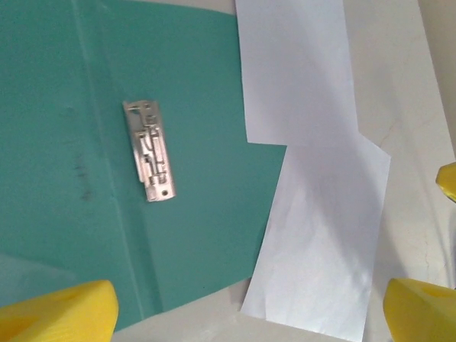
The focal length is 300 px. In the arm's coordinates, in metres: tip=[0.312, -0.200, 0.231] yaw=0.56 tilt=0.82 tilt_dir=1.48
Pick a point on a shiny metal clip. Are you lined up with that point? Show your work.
Shiny metal clip: at (143, 114)
Going straight down, the gripper lands at: (124, 256)
Gap right in the image ≈ 0.010 m
Gap up in the image ≈ 0.136 m
Image right, in the arm's axes = (cos(yaw), sin(yaw)) = (cos(0.56), sin(0.56)) = (0.847, 0.531)
Image up, in the arm's axes = (-sin(yaw), cos(yaw)) = (-0.531, 0.847)
Move = gap right · image right + gap up · image up = 0.010 · (0.847, 0.531) + 0.136 · (-0.531, 0.847) = (-0.064, 0.121) m
Target = tip + move = (0.312, -0.200) + (-0.064, 0.121) = (0.248, -0.079) m
Distance to move = √((-0.064)² + 0.121²) = 0.137 m
Lined up (within 0.02 m)? 0.137 ≥ 0.02, so no
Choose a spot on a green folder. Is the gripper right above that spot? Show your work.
Green folder: at (79, 221)
Going straight down, the gripper lands at: (124, 256)
Gap right in the image ≈ -0.038 m
Gap up in the image ≈ 0.031 m
Image right, in the arm's axes = (cos(yaw), sin(yaw)) = (cos(0.56), sin(0.56)) = (0.847, 0.531)
Image up, in the arm's axes = (-sin(yaw), cos(yaw)) = (-0.531, 0.847)
Move = gap right · image right + gap up · image up = -0.038 · (0.847, 0.531) + 0.031 · (-0.531, 0.847) = (-0.049, 0.006) m
Target = tip + move = (0.312, -0.200) + (-0.049, 0.006) = (0.263, -0.194) m
Distance to move = √((-0.049)² + 0.006²) = 0.049 m
Lined up (within 0.02 m)? 0.049 ≥ 0.02, so no
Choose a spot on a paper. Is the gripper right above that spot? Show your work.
Paper: at (311, 284)
Going straight down, the gripper lands at: (124, 256)
Gap right in the image ≈ 0.228 m
Gap up in the image ≈ -0.045 m
Image right, in the arm's axes = (cos(yaw), sin(yaw)) = (cos(0.56), sin(0.56)) = (0.847, 0.531)
Image up, in the arm's axes = (-sin(yaw), cos(yaw)) = (-0.531, 0.847)
Move = gap right · image right + gap up · image up = 0.228 · (0.847, 0.531) + (-0.045) · (-0.531, 0.847) = (0.217, 0.083) m
Target = tip + move = (0.312, -0.200) + (0.217, 0.083) = (0.529, -0.117) m
Distance to move = √(0.217² + 0.083²) = 0.232 m
Lined up (within 0.02 m)? 0.232 ≥ 0.02, so no
